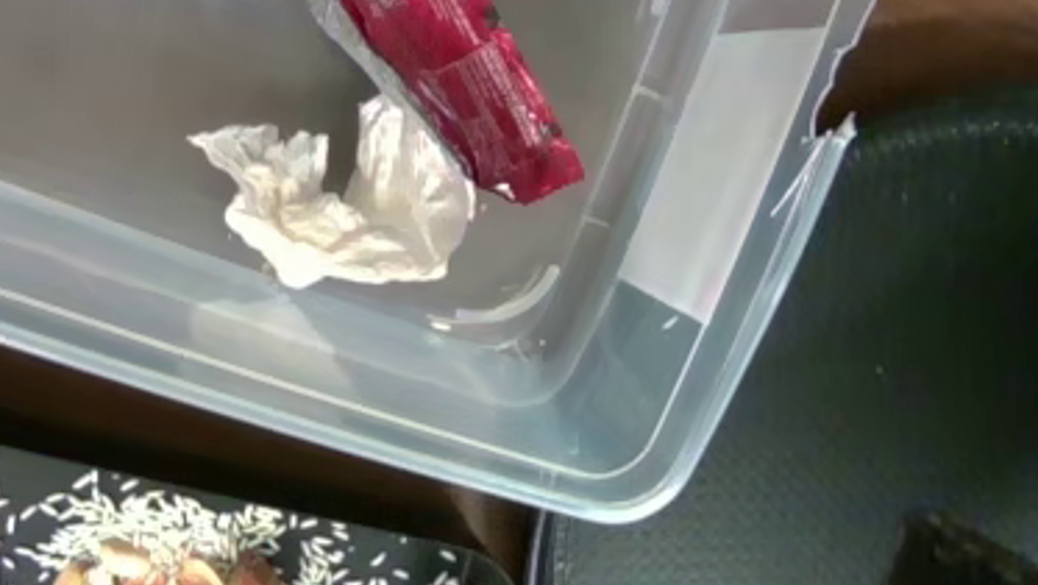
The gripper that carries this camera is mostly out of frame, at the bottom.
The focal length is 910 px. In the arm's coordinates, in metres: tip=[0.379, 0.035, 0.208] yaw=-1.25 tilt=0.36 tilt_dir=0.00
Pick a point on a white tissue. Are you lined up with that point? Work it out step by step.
White tissue: at (374, 238)
Where the gripper would land: (378, 283)
Error right in the image ~ -0.001 m
Error up in the image ~ 0.014 m
Image right, in the arm's axes = (cos(yaw), sin(yaw)) = (cos(-1.25), sin(-1.25)) = (0.315, -0.949)
Image up, in the arm's axes = (-sin(yaw), cos(yaw)) = (0.949, 0.315)
Move = error right * image right + error up * image up = -0.001 * (0.315, -0.949) + 0.014 * (0.949, 0.315) = (0.013, 0.005) m
New position = tip + move = (0.379, 0.035) + (0.013, 0.005) = (0.392, 0.040) m
Length of the move = sqrt(0.013**2 + 0.005**2) = 0.014 m
Lined up (within 0.02 m)? 0.014 < 0.02, so yes
